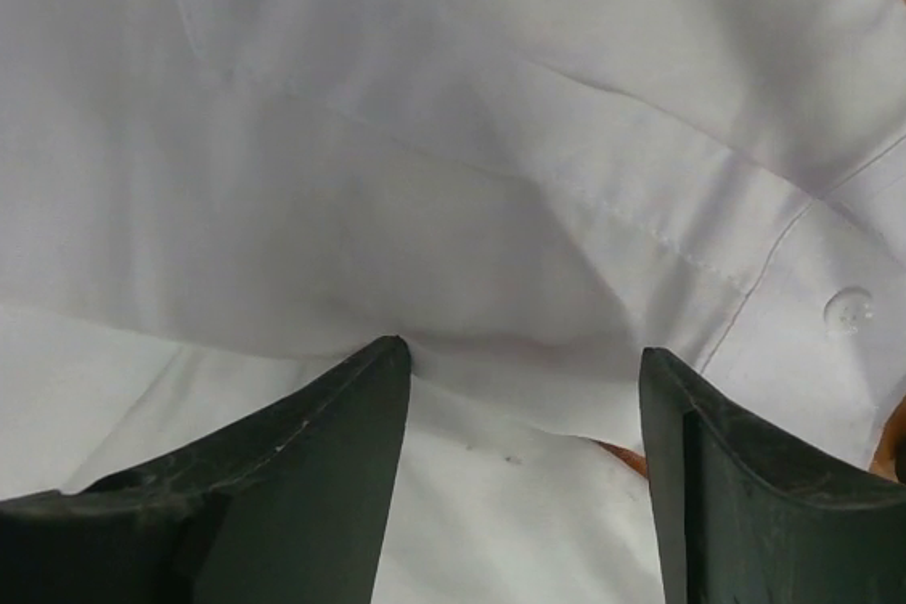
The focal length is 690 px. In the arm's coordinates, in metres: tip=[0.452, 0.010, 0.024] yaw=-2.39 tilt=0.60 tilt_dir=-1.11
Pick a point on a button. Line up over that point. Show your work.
Button: pixel (852, 302)
Going straight down, the gripper lands at: (520, 353)
Offset right in the picture: about 0.080 m
Offset up in the picture: about 0.006 m
Picture right, in the arm's axes = (cos(yaw), sin(yaw)) = (cos(-2.39), sin(-2.39)) = (-0.731, -0.683)
Picture up, in the arm's axes = (-sin(yaw), cos(yaw)) = (0.683, -0.731)
Move = offset right * picture right + offset up * picture up = 0.080 * (-0.731, -0.683) + 0.006 * (0.683, -0.731) = (-0.054, -0.059) m
New position = tip + move = (0.452, 0.010) + (-0.054, -0.059) = (0.398, -0.049) m
Length of the move = sqrt((-0.054)^2 + (-0.059)^2) = 0.080 m
Lined up to begin with (within 0.02 m)? 0.080 >= 0.02, so no
